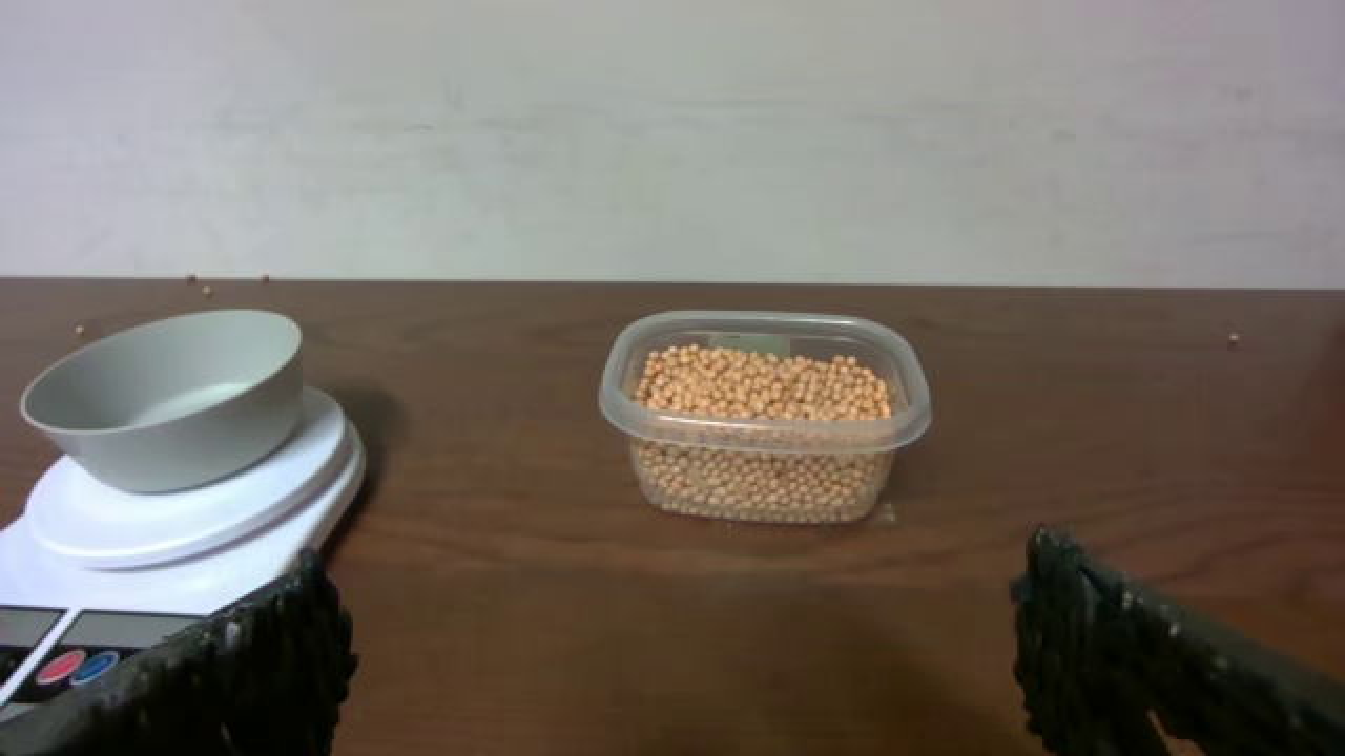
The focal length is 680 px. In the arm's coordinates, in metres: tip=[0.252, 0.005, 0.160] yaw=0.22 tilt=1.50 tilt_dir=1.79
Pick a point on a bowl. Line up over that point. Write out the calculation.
Bowl: pixel (213, 360)
Where the gripper would land: below the picture
Offset right in the picture ≈ -0.264 m
Offset up in the picture ≈ 0.276 m
Picture right, in the arm's axes = (cos(yaw), sin(yaw)) = (cos(0.22), sin(0.22)) = (0.976, 0.218)
Picture up, in the arm's axes = (-sin(yaw), cos(yaw)) = (-0.218, 0.976)
Move = offset right · picture right + offset up · picture up = -0.264 · (0.976, 0.218) + 0.276 · (-0.218, 0.976) = (-0.318, 0.212) m
Goal = tip + move = (0.252, 0.005) + (-0.318, 0.212) = (-0.066, 0.217) m
Distance to move = √((-0.318)² + 0.212²) = 0.382 m
Lined up to begin with (within 0.02 m)? 0.382 ≥ 0.02, so no
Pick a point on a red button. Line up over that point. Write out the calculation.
Red button: pixel (64, 664)
Where the gripper would land: below the picture
Offset right in the picture ≈ -0.242 m
Offset up in the picture ≈ 0.112 m
Picture right, in the arm's axes = (cos(yaw), sin(yaw)) = (cos(0.22), sin(0.22)) = (0.976, 0.218)
Picture up, in the arm's axes = (-sin(yaw), cos(yaw)) = (-0.218, 0.976)
Move = offset right · picture right + offset up · picture up = -0.242 · (0.976, 0.218) + 0.112 · (-0.218, 0.976) = (-0.261, 0.057) m
Goal = tip + move = (0.252, 0.005) + (-0.261, 0.057) = (-0.009, 0.062) m
Distance to move = √((-0.261)² + 0.057²) = 0.267 m
Lined up to begin with (within 0.02 m)? 0.267 ≥ 0.02, so no
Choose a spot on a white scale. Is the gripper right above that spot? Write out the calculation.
White scale: pixel (122, 559)
Where the gripper would land: below the picture
Offset right in the picture ≈ -0.241 m
Offset up in the picture ≈ 0.152 m
Picture right, in the arm's axes = (cos(yaw), sin(yaw)) = (cos(0.22), sin(0.22)) = (0.976, 0.218)
Picture up, in the arm's axes = (-sin(yaw), cos(yaw)) = (-0.218, 0.976)
Move = offset right · picture right + offset up · picture up = -0.241 · (0.976, 0.218) + 0.152 · (-0.218, 0.976) = (-0.268, 0.096) m
Goal = tip + move = (0.252, 0.005) + (-0.268, 0.096) = (-0.016, 0.101) m
Distance to move = √((-0.268)² + 0.096²) = 0.285 m
Lined up (within 0.02 m)? 0.285 ≥ 0.02, so no
